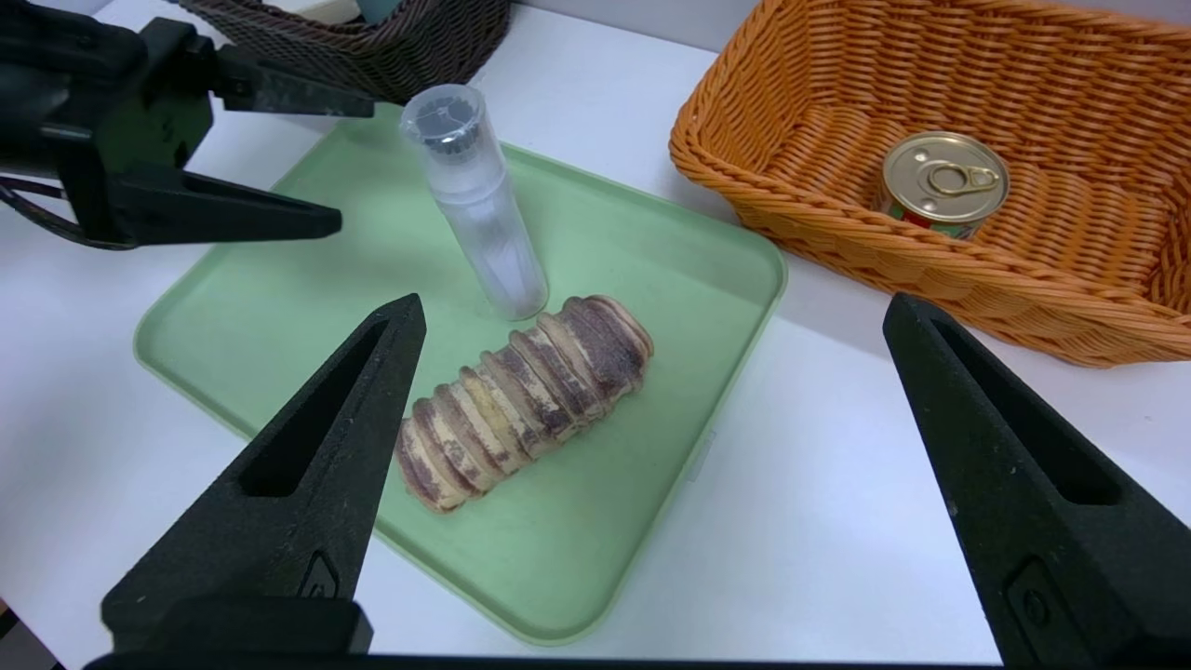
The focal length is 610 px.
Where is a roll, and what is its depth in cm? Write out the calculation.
Position in the image: (522, 401)
Edges: (402, 475), (639, 323)
Apparent span = √((639 - 402)² + (475 - 323)²) = 282 px
Real span ≈ 15.0 cm
Distance from the camera = focal length · real span / apparent span = 610 · 15.0 / 282 = 32.4 cm
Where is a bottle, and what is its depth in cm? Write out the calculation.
Position in the image: (474, 201)
Edges: (445, 218), (512, 187)
Apparent span = √((512 - 445)² + (218 - 187)²) = 74 px
Real span ≈ 3.6 cm
Distance from the camera = focal length · real span / apparent span = 610 · 3.6 / 74 = 29.7 cm
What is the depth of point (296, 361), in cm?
39.6
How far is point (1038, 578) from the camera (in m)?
0.073
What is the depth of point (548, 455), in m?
0.340
